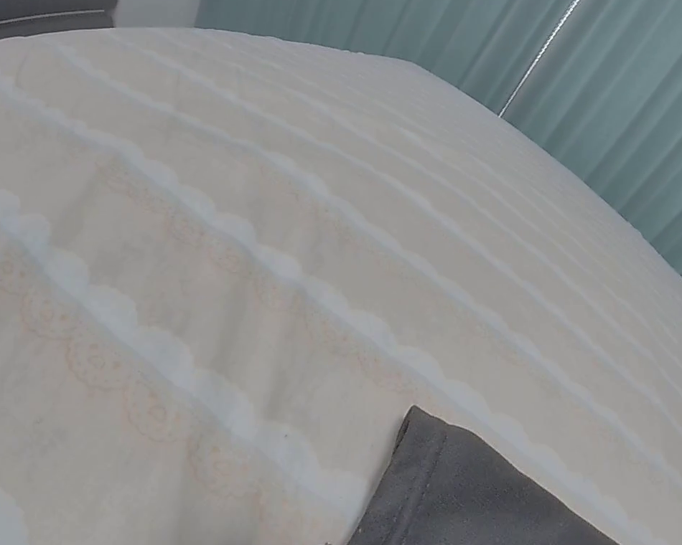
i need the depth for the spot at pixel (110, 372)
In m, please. Roughly 0.111 metres.
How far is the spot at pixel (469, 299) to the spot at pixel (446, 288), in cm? About 1.8 centimetres, straight-line.
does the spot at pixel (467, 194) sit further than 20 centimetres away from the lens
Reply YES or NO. YES
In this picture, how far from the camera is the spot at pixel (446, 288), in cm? The depth is 23.3 centimetres.
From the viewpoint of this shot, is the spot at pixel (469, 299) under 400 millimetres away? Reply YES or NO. YES
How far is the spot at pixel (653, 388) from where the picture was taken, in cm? I'd say 28.0 centimetres.
